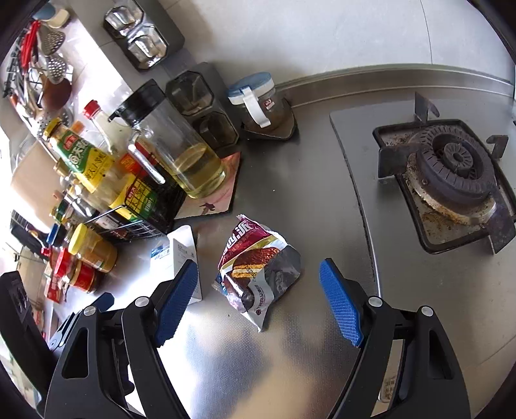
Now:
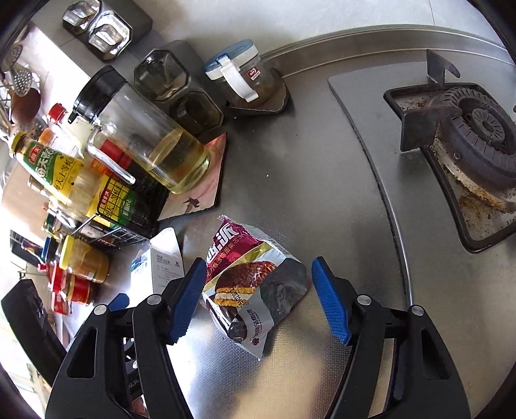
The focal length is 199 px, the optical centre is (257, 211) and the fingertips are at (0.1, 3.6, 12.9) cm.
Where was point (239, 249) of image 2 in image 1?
[252, 239]
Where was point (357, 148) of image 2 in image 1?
[346, 173]
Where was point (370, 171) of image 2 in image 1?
[353, 192]
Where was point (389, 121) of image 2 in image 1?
[373, 154]
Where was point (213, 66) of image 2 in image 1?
[237, 93]
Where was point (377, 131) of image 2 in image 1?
[362, 162]
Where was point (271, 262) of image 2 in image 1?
[276, 247]
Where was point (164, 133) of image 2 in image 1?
[189, 145]
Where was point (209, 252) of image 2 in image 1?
[229, 240]
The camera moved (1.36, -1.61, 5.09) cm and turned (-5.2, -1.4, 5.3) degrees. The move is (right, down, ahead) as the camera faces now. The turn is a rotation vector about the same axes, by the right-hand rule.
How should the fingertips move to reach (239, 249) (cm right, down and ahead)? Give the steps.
In image 1: (252, 239)
Lens distortion: small
With the camera's turn undone = (252, 239) rotated by (5.2, 1.4, -5.3) degrees = (259, 221)
Shift in y = 221 - 249 = -28 px
Pixels from centre = 221 - 211 = 10 px
Depth = (focal length × move down - pixels from centre × move ahead) / shift = (199 × (-1.61) - 10 × 5.09) / (-28) = (-320.39 - 50.9) / (-28) = -371.29 / (-28) = 13.3 cm
Right of the camera = (x - centre x) × depth / focal length = (239 - 257) × 13.3 / 199 = -1.2 cm
Down from the camera = (y - centre y) × depth / focal length = (249 - 211) × 13.3 / 199 = 2.5 cm
Offset = (right, down, depth) - fingertips = (-1.2, 2.5, 13.3) - (0.1, 3.6, 12.9) = (-1.3, -1.1, 0.4) cm
Between the fingers? maybe
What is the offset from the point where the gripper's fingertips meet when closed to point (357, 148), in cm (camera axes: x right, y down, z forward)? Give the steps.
In image 1: (346, 173)
Lens distortion: too large to triangulate
Estimated depth ≈ 16.7 cm
Right of the camera ≈ 9.7 cm
Down from the camera ≈ -6.1 cm
Offset = (right, down, depth) - fingertips = (9.7, -6.1, 16.7) - (0.1, 3.6, 12.9) = (9.6, -9.7, 3.8) cm
Between the fingers? no
